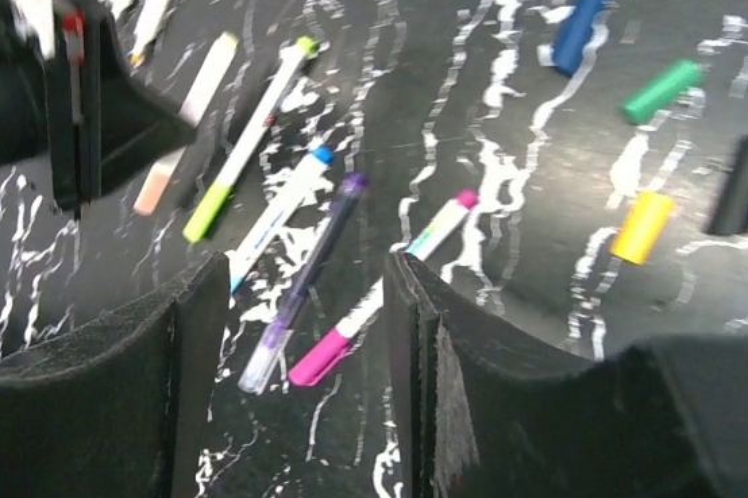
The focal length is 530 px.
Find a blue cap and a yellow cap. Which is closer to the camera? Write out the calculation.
Blue cap: pixel (323, 154), depth ≈ 29.5 cm
Yellow cap: pixel (650, 212), depth ≈ 22.0 cm
Compare the depths: 22.0 < 29.5
Answer: yellow cap
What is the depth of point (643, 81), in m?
0.232
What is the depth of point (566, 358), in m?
0.072
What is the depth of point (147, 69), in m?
0.370
